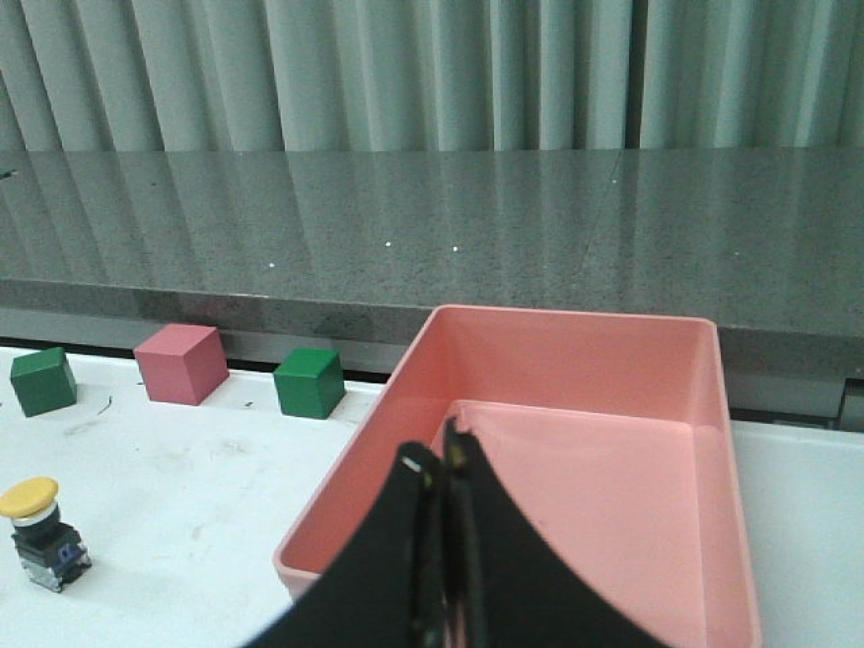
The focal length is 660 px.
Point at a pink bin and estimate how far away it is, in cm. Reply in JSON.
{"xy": [596, 411], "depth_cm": 60.6}
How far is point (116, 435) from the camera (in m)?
0.653
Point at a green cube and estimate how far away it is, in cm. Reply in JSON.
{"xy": [311, 385], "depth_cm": 62.6}
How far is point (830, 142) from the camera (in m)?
1.048
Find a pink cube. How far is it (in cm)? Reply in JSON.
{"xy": [181, 361], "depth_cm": 66.2}
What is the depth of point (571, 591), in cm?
7.0
